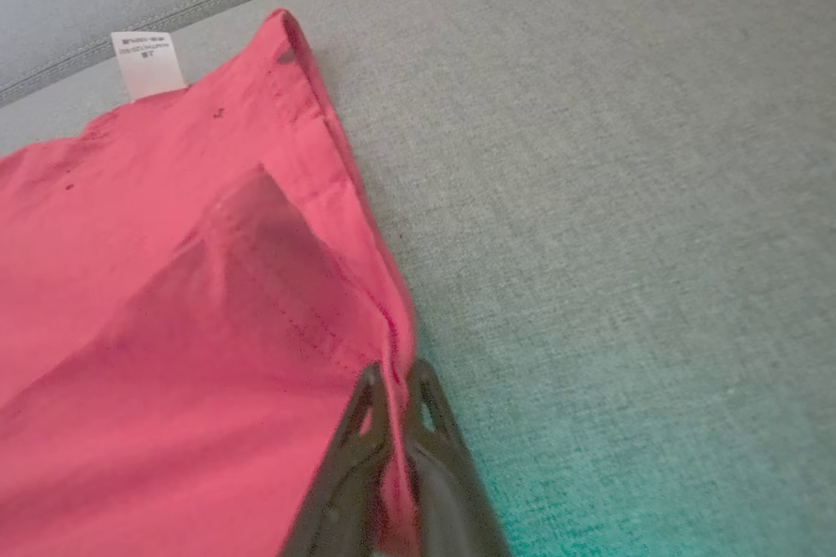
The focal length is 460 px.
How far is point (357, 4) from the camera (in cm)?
24.2
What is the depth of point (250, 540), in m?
0.10
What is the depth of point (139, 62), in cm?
21.2
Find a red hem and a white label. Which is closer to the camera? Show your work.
Red hem: pixel (401, 346), depth ~ 11.1 cm
White label: pixel (147, 61), depth ~ 21.3 cm
Comparison: 11.1 < 21.3
Closer: red hem
